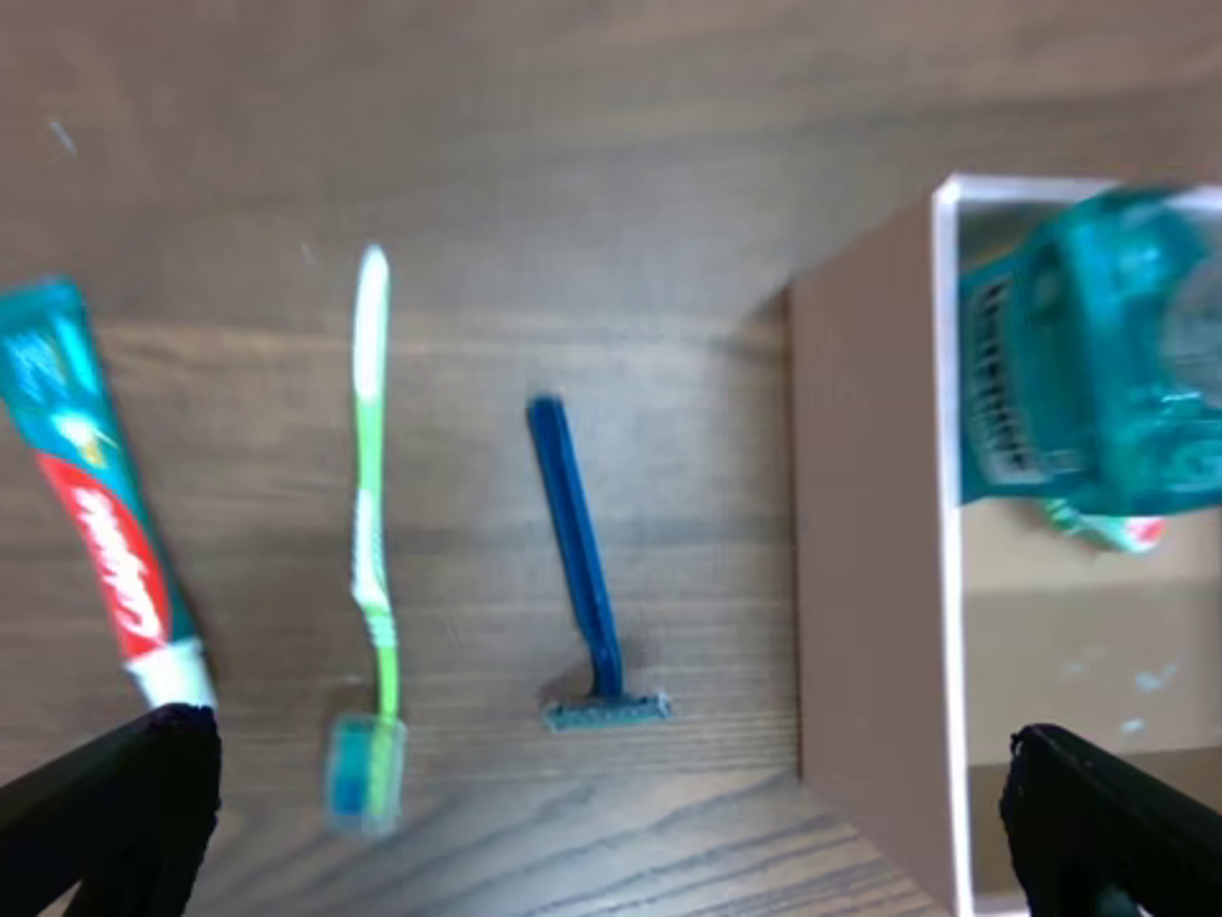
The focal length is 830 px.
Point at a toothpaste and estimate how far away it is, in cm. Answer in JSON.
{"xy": [26, 332], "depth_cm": 25.4}
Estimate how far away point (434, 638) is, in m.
0.280
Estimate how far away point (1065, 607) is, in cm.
31.6
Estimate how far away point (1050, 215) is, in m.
0.216
